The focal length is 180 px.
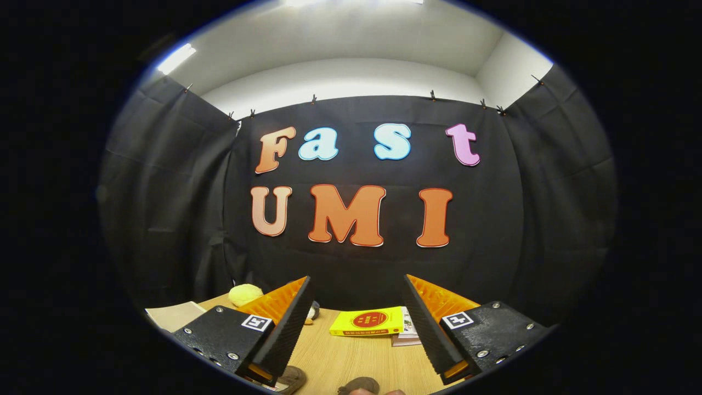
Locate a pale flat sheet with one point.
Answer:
(174,315)

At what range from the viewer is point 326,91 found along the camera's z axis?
101.3 cm

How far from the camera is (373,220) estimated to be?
0.79 m

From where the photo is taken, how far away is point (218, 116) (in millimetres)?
945

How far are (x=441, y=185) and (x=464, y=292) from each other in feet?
1.99

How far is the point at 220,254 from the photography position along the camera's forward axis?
0.90 m

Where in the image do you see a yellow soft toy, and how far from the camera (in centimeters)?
[245, 294], 55.5 centimeters

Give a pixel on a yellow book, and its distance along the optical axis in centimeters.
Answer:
(367, 322), 49.5 centimeters

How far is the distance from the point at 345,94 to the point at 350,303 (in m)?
1.40

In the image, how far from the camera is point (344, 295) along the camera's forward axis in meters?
0.77

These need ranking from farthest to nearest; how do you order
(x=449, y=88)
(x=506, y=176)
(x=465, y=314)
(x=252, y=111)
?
(x=252, y=111) > (x=449, y=88) > (x=506, y=176) > (x=465, y=314)

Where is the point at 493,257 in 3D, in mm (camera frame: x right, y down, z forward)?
(653, 286, 643)

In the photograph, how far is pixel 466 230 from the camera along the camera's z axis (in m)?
0.70

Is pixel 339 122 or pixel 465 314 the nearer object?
pixel 465 314

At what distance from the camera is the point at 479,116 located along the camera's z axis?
0.73 meters

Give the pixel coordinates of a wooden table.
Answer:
(351,356)

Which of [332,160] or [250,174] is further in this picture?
[250,174]

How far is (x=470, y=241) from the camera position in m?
0.68

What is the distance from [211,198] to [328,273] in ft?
3.17

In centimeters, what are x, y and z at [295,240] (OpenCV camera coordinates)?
(-31.3, 21.0, 87.1)

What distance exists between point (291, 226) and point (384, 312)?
2.118ft
